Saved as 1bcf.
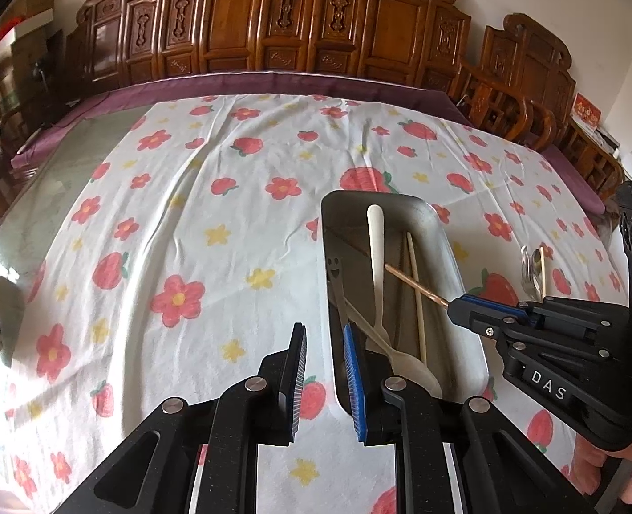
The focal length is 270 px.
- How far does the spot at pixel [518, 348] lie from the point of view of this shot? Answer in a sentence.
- The distance from the camera to the spot at pixel [518, 348] is 10.0 centimetres.
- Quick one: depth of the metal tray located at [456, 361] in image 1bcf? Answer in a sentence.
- The metal tray located at [456, 361] in image 1bcf is at a depth of 21.0 centimetres.
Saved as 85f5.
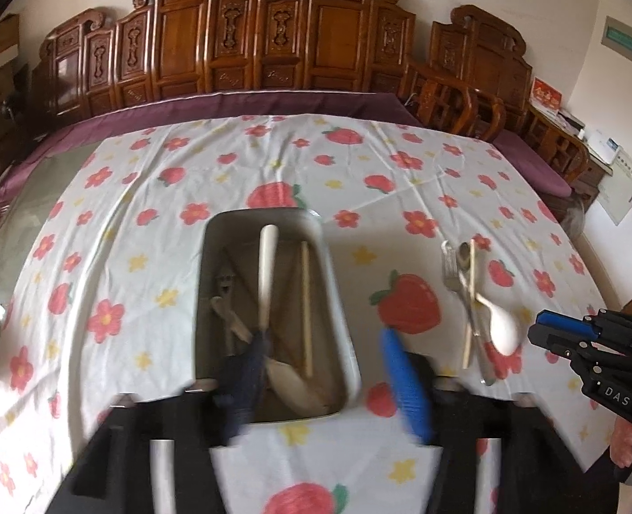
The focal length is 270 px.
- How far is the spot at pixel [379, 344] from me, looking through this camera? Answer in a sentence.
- The image puts the spot at pixel [379, 344] at a depth of 25.8 centimetres.
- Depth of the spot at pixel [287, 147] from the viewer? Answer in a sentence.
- The distance between the lens and the spot at pixel [287, 147] is 47.3 centimetres.
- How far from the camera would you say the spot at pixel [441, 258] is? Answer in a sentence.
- The estimated depth of the spot at pixel [441, 258] from the camera is 33.8 centimetres.
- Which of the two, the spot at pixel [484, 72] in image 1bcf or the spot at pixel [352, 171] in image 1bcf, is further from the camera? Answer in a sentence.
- Comparing the spot at pixel [352, 171] in image 1bcf and the spot at pixel [484, 72] in image 1bcf, the more distant object is the spot at pixel [484, 72] in image 1bcf.
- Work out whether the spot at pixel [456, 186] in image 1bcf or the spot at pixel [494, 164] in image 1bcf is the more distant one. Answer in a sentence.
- Measured from the camera, the farther of the spot at pixel [456, 186] in image 1bcf and the spot at pixel [494, 164] in image 1bcf is the spot at pixel [494, 164] in image 1bcf.
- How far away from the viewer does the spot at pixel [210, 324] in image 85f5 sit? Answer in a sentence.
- The image puts the spot at pixel [210, 324] in image 85f5 at a depth of 24.3 centimetres.
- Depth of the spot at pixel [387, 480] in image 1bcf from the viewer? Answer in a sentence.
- The depth at the spot at pixel [387, 480] in image 1bcf is 15.9 centimetres.
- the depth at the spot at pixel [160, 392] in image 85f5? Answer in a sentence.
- As far as I can tell, the spot at pixel [160, 392] in image 85f5 is 20.4 centimetres from the camera.
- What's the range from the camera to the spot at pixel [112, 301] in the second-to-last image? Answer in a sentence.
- The spot at pixel [112, 301] in the second-to-last image appears at a camera distance of 22.5 centimetres.
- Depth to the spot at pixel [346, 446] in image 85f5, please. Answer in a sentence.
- The range from the camera to the spot at pixel [346, 446] in image 85f5 is 19.4 centimetres.
